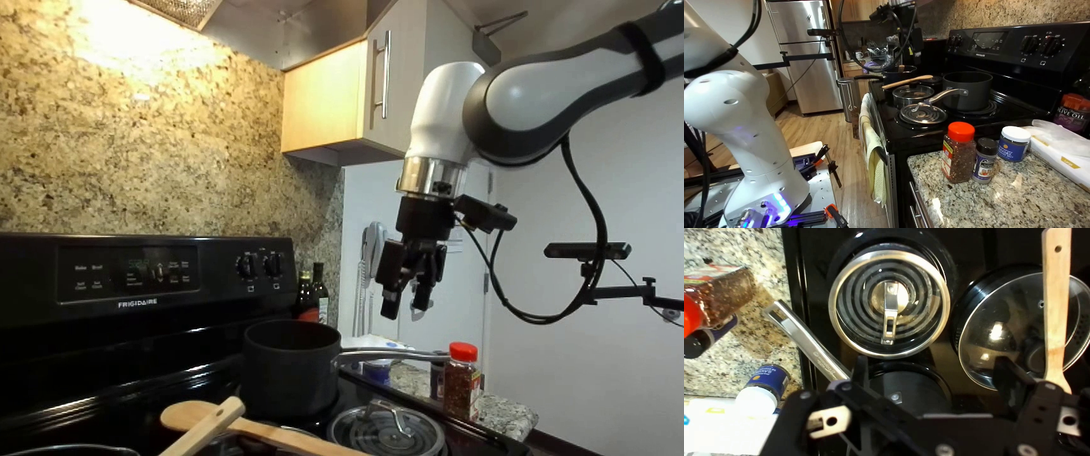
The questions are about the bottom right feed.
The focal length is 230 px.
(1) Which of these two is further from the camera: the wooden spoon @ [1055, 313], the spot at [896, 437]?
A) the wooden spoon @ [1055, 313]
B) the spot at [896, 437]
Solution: A)
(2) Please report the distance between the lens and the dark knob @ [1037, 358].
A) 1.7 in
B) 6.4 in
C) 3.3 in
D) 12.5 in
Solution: D)
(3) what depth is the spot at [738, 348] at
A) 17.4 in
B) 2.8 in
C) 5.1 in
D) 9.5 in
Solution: A)
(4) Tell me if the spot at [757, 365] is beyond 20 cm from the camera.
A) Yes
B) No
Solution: A)
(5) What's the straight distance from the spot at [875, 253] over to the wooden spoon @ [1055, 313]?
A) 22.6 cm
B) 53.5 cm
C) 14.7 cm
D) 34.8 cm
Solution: A)
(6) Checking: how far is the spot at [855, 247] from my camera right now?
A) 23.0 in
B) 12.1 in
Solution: B)
